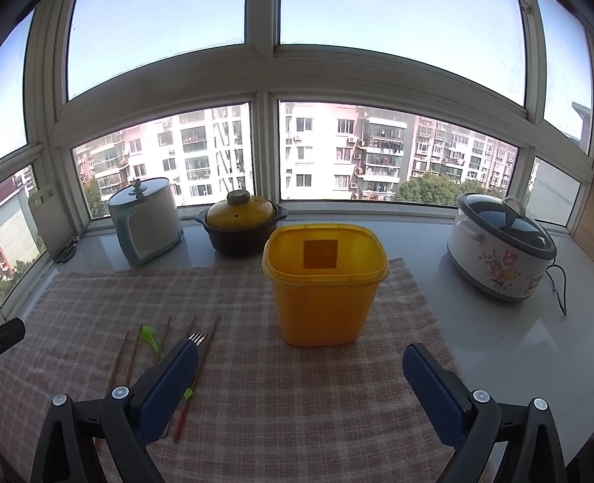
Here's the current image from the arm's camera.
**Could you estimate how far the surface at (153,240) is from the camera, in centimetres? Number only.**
50.2

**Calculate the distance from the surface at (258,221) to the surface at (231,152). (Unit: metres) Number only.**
0.265

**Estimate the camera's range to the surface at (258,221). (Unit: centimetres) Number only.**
49.3

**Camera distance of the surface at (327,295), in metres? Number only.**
0.265

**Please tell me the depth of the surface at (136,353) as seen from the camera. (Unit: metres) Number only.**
0.308

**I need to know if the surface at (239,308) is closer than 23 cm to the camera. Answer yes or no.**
no

